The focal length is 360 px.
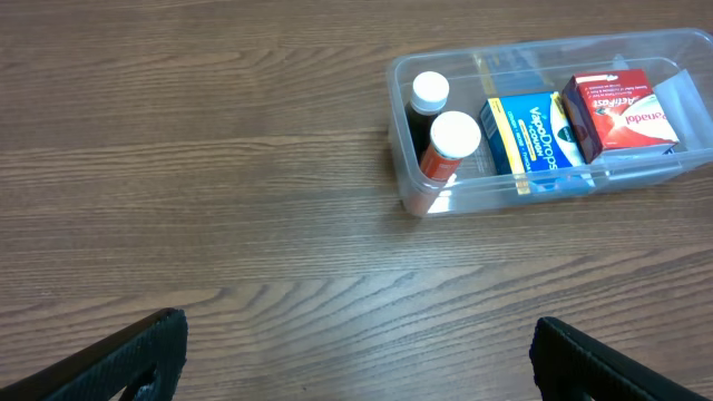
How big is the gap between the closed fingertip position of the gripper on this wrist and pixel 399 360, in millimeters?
255

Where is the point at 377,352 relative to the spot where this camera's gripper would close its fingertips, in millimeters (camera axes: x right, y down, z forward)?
(18, 102, 229)

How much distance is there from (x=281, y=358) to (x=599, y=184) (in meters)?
0.35

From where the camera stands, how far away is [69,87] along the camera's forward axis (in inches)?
16.22

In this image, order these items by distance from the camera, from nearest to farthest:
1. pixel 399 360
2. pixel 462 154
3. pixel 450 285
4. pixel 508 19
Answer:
pixel 462 154 < pixel 399 360 < pixel 450 285 < pixel 508 19

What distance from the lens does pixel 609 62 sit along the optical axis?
364 millimetres

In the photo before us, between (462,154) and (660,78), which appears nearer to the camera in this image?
(462,154)

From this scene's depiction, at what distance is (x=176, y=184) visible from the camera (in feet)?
1.23

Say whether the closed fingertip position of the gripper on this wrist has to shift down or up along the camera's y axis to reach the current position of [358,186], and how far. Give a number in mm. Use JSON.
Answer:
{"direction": "up", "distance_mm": 49}

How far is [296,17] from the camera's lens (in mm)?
464

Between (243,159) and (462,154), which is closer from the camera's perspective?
(462,154)

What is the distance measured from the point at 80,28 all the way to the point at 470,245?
53.1 cm

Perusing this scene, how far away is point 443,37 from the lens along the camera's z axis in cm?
46.1

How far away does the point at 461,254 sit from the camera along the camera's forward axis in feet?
1.18

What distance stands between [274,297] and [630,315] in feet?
1.12

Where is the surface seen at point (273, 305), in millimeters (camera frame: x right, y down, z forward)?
(-78, 97, 335)

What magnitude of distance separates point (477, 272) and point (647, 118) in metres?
0.21

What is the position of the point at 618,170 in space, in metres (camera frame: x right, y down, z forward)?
(0.240, -0.028, 0.330)

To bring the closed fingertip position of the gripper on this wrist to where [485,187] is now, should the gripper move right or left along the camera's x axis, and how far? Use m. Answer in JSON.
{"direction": "right", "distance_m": 0.104}

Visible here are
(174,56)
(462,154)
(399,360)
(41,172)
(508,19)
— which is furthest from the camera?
(508,19)

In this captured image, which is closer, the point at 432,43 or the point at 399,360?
the point at 399,360

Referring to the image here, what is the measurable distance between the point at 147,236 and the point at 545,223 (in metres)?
0.40

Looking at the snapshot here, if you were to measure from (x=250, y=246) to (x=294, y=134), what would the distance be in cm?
13.3

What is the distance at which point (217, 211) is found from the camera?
1.199ft

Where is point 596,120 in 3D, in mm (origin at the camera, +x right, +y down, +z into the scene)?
(225, -76, 338)

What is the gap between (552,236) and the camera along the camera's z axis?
37.1cm

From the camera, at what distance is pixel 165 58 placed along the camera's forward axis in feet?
1.42
